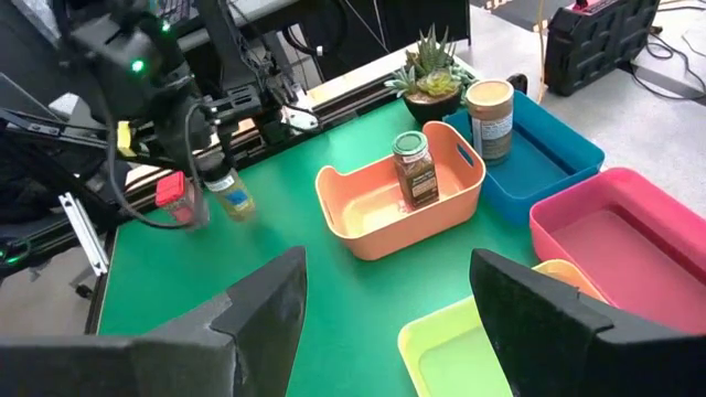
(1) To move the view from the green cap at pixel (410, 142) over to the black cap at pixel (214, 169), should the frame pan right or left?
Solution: Left
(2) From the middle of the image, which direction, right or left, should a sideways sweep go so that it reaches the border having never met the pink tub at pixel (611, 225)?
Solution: Left
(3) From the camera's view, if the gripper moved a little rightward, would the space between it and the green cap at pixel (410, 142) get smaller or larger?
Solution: Smaller
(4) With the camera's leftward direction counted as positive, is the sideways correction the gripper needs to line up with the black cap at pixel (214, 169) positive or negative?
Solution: Positive
